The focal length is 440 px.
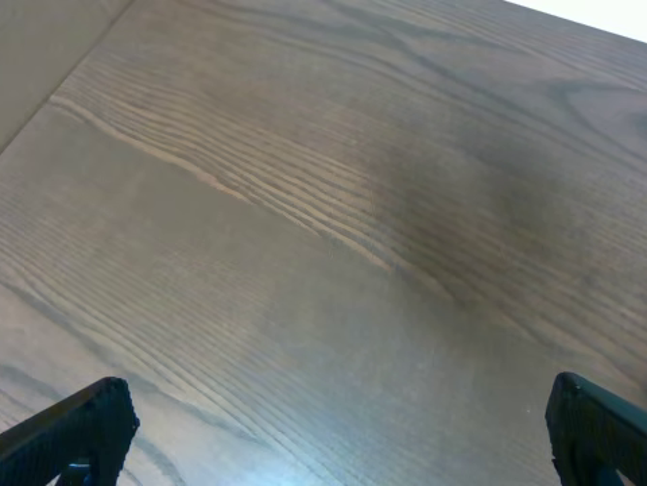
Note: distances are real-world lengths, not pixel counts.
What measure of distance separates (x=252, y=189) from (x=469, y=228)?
8.54 inches

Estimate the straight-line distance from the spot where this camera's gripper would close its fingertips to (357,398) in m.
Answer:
0.292

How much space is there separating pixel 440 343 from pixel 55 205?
41.6 cm

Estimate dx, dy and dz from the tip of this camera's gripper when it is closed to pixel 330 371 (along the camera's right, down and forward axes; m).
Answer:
(0.006, 0.077, 0.283)

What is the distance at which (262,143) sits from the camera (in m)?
0.466

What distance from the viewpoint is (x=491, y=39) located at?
0.482m

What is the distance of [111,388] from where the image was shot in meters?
0.091

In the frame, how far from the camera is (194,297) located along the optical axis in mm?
415

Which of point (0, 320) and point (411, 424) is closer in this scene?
point (411, 424)

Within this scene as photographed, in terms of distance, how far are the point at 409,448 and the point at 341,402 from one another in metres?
0.065

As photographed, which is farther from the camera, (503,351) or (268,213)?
(268,213)

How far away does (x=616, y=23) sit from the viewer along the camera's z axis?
46.2 centimetres

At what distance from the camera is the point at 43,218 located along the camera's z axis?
0.463 m

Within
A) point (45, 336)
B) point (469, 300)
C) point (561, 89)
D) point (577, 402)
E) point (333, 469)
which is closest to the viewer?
point (577, 402)

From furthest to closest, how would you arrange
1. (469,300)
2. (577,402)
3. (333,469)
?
(469,300) > (333,469) > (577,402)

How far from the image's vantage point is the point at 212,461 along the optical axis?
0.365m

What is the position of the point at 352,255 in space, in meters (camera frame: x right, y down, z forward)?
(0.027, 0.012, 0.413)

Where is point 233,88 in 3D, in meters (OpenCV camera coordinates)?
(-0.101, -0.175, 0.496)

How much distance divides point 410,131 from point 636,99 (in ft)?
0.763

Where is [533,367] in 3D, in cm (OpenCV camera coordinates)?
(17.5, 10.4, 36.2)

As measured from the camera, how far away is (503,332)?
1.227 ft

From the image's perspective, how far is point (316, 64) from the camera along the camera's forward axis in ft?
1.625

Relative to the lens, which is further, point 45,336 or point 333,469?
point 45,336

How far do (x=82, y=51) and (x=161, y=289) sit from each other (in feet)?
1.091

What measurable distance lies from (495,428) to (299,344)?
0.175m

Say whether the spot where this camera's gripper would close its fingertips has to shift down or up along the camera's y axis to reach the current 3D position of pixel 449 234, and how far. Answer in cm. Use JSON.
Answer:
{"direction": "up", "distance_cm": 4.2}

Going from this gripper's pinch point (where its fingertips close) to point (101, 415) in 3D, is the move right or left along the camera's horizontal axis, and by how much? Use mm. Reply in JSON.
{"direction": "left", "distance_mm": 45}
